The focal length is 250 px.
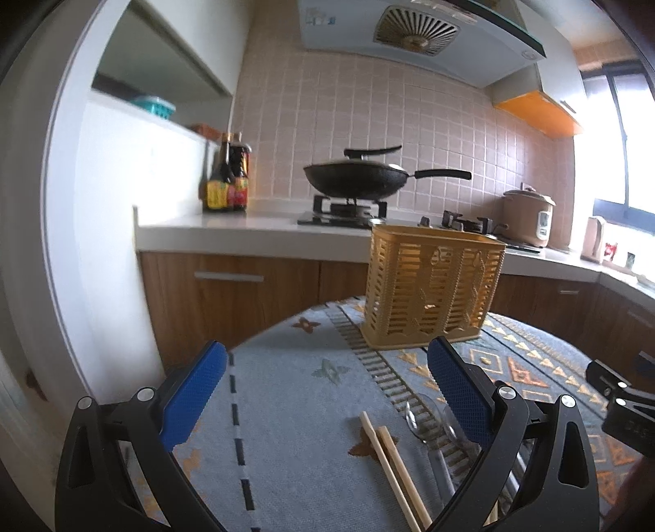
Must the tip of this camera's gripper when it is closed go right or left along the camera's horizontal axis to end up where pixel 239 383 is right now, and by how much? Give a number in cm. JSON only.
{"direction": "left", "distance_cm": 9.0}

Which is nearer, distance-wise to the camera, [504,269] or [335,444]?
[335,444]

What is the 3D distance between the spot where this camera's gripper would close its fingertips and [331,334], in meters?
0.207

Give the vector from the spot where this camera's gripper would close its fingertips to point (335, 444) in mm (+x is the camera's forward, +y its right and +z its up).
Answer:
(39, 7, -106)

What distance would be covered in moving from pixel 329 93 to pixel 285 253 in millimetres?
838

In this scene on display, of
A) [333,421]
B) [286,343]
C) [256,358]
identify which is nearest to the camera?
[333,421]

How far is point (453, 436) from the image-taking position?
0.169 m

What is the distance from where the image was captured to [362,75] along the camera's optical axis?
0.849 m

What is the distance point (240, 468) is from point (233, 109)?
1.162 metres

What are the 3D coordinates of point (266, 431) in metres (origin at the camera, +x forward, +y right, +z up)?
(0.177, -0.051, -0.134)

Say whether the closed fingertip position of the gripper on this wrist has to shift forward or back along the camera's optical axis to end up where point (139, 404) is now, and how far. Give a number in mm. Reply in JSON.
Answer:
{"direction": "back", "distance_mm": 77}

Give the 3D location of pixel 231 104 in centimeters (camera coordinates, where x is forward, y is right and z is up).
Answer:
(83.2, -40.2, 69.7)

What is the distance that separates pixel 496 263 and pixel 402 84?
1015 mm

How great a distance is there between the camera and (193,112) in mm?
821

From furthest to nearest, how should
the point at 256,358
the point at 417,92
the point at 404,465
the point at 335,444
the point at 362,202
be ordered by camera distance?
the point at 417,92, the point at 362,202, the point at 256,358, the point at 335,444, the point at 404,465

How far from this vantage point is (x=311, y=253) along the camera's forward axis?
450 millimetres

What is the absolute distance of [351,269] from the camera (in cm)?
47.1

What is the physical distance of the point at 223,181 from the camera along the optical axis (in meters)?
0.726

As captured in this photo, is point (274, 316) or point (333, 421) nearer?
point (333, 421)

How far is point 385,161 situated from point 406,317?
866mm

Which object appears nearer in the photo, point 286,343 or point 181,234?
point 286,343

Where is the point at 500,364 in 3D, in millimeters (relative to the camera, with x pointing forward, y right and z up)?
(262, 230, -124)

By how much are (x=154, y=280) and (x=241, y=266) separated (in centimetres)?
21.6

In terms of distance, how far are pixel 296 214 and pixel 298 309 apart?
408mm

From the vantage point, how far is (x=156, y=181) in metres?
0.474

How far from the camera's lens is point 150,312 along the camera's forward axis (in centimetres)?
48.2

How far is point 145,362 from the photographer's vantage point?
17.77 inches
